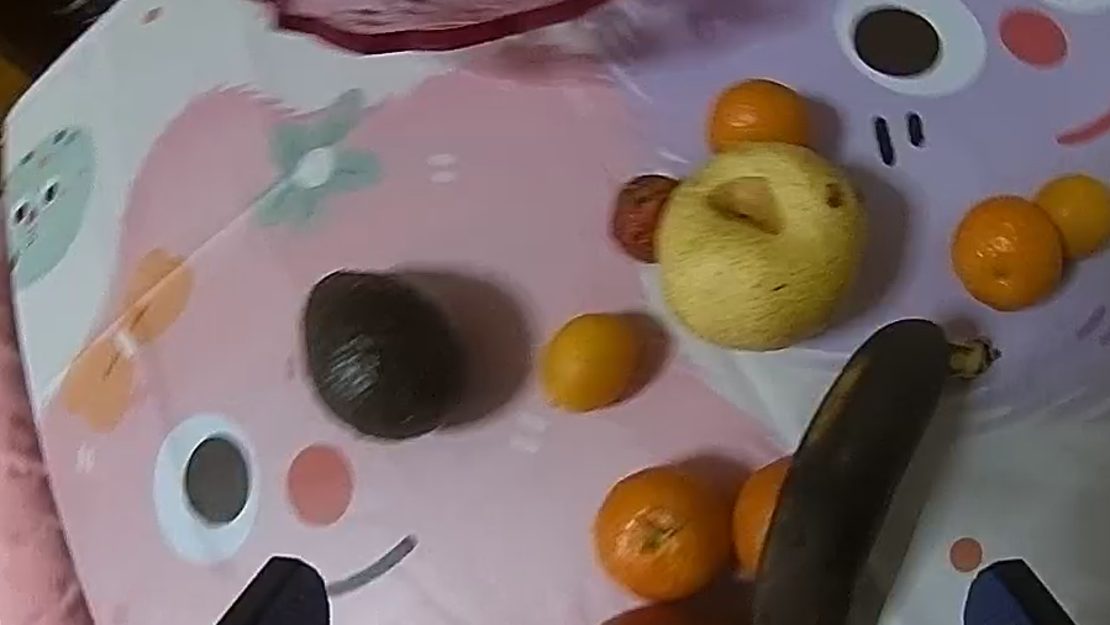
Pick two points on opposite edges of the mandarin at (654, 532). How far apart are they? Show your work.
Physical span ~ 4.4 cm
Endpoints: (594, 532), (731, 532)
Apparent span = 731 - 594 = 137 px
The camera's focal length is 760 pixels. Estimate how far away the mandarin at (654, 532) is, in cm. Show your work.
Distance from the camera = focal length * physical span / apparent span = 760 * 4.4 / 137 = 24.4 cm
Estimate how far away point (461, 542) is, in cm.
27.9
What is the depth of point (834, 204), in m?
0.227
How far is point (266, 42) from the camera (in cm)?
36.2
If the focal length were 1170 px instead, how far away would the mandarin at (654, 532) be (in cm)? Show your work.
Distance from the camera = focal length * physical span / apparent span = 1170 * 4.4 / 137 = 37.6 cm
